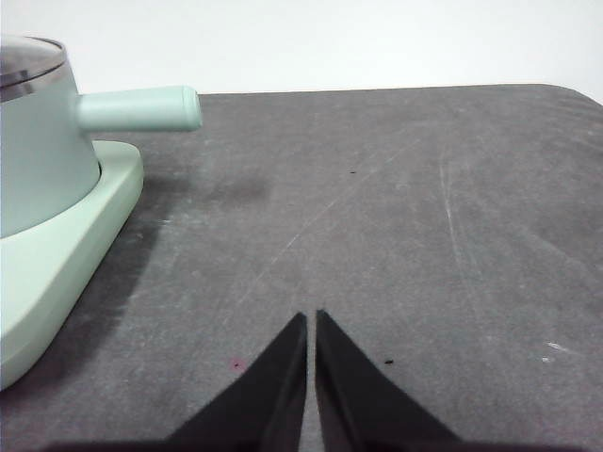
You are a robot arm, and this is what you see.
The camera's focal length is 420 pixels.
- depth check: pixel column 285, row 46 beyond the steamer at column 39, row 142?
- Yes
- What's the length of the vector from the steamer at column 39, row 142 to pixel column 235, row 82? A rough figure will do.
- 460mm
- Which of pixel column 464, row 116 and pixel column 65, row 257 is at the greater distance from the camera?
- Pixel column 464, row 116
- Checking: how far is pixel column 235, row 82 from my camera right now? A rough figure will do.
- 685mm
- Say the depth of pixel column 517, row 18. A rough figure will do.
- 641mm
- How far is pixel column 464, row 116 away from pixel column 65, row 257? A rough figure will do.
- 521mm
